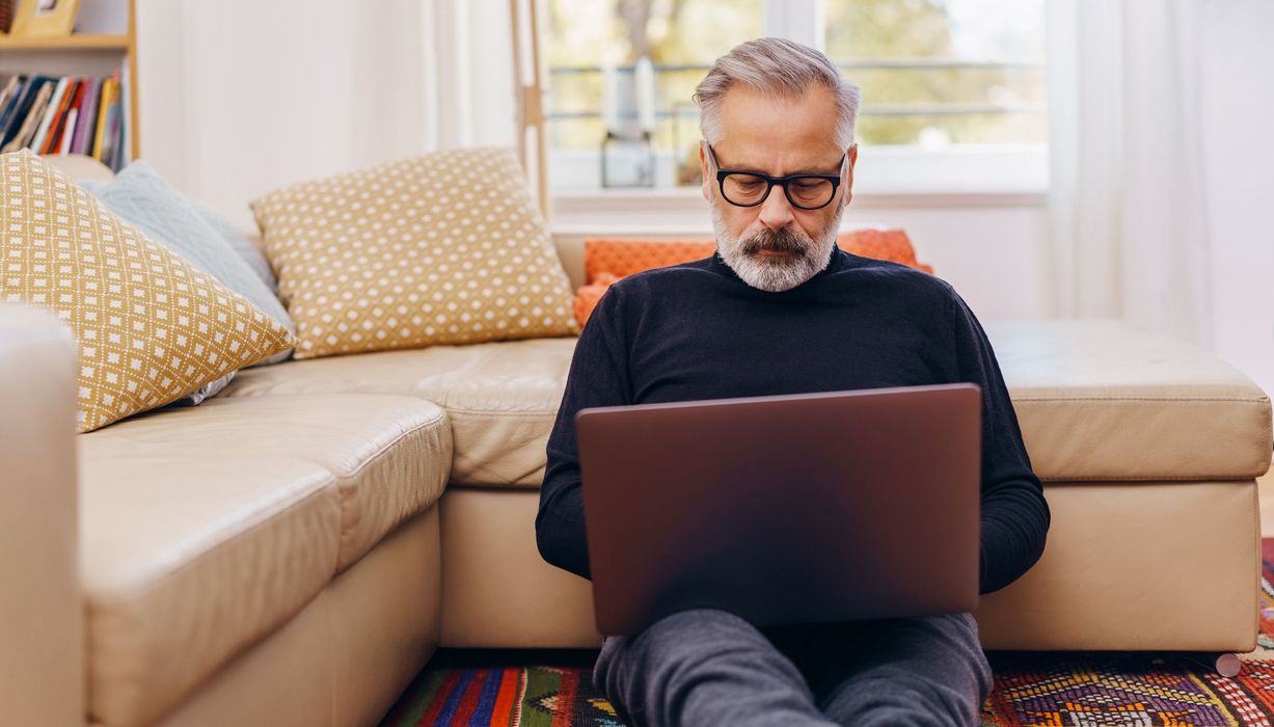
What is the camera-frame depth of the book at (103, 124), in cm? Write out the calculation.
Opposite edges: (112, 77), (97, 160)
Physical size across the view ≈ 22.3 cm
Size in pixels = √((112 - 97)² + (160 - 77)²) = 84 px
Focal length ≈ 1170 px
Distance from the camera = focal length × physical size / size in pixels = 1170 × 22.3 / 84 = 310.6 cm
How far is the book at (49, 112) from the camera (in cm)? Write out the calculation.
Opposite edges: (67, 78), (34, 152)
Physical size across the view ≈ 21.2 cm
Size in pixels = √((67 - 34)² + (152 - 78)²) = 81 px
Distance from the camera = focal length × physical size / size in pixels = 1170 × 21.2 / 81 = 306.2 cm
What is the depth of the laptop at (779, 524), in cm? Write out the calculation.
Opposite edges: (585, 524), (979, 499)
Physical size across the view ≈ 31.5 cm
Size in pixels = √((979 - 585)² + (524 - 499)²) = 395 px
Distance from the camera = focal length × physical size / size in pixels = 1170 × 31.5 / 395 = 93.3 cm
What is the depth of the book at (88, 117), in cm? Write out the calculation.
Opposite edges: (93, 79), (80, 154)
Physical size across the view ≈ 20.2 cm
Size in pixels = √((93 - 80)² + (154 - 79)²) = 76 px
Distance from the camera = focal length × physical size / size in pixels = 1170 × 20.2 / 76 = 311.0 cm
